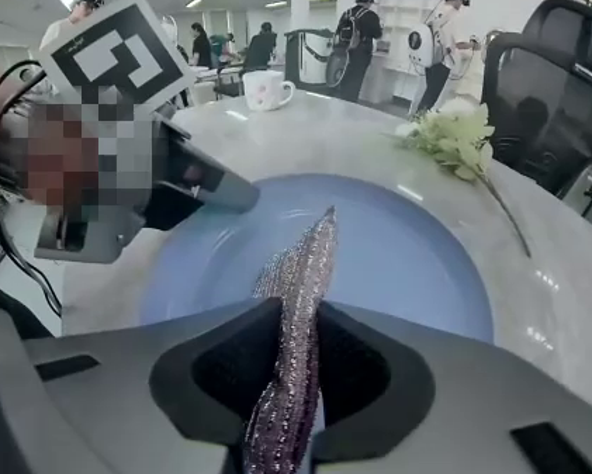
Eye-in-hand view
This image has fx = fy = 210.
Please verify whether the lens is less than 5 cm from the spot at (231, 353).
no
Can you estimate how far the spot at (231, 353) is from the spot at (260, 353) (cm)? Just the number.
2.3
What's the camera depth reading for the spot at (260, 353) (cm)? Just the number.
9.3
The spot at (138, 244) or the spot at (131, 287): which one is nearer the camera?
spot at (131, 287)
